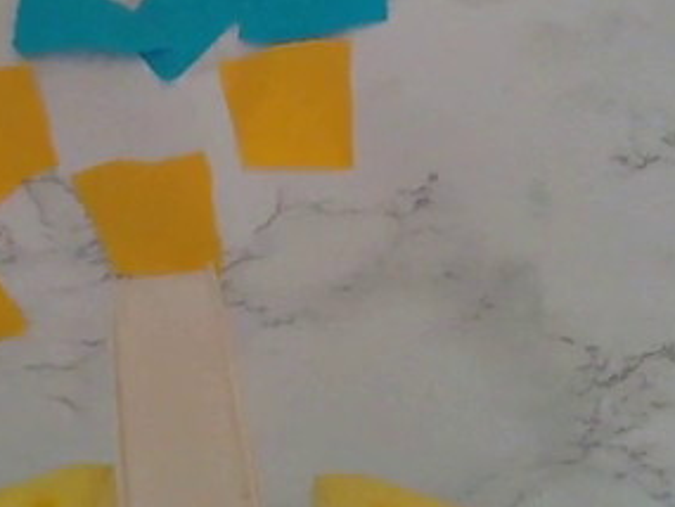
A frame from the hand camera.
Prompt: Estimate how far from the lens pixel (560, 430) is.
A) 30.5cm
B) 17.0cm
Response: A

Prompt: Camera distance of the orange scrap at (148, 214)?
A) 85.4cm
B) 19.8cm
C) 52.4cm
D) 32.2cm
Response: D

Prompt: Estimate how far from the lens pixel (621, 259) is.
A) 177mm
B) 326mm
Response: B

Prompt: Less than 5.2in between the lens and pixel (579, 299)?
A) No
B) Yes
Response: A

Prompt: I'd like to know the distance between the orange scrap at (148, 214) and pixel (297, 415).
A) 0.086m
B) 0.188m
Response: A

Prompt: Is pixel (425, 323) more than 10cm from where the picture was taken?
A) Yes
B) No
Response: A

